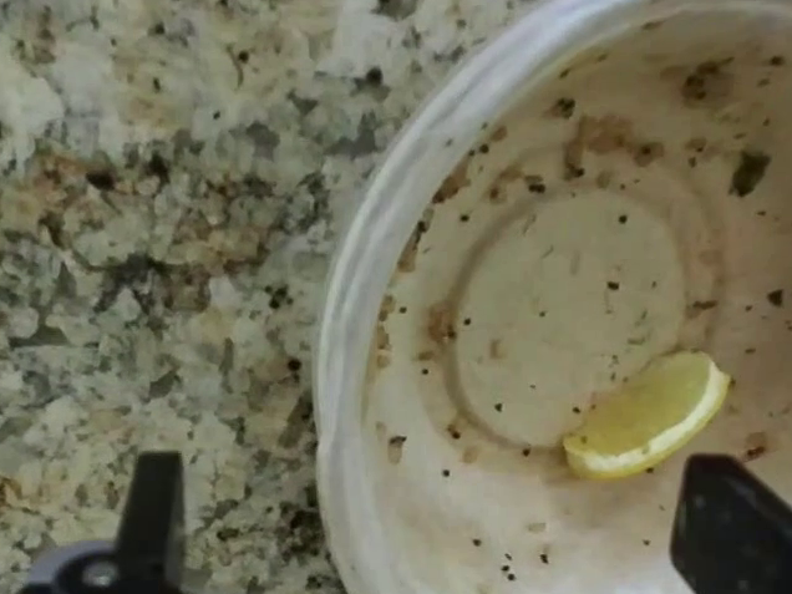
Edge to edge, how wide is the lemon wedge seen at x=645, y=417 (inches)? Roughly is fine. Say it as you would aloud.
one inch
Tell me the actual length of the lemon wedge seen at x=645, y=417. In inches, please. Roughly is fine. Say it as you would aloud.
two inches
Find the distance between the lemon wedge seen at x=645, y=417 and the camera. In inches, please. Roughly is fine. Say it as you would aloud.
eleven inches
What's the camera's distance to the top bowl seen at x=569, y=299 (inches)? Roughly is fine. Say it as you would aloud.
eleven inches
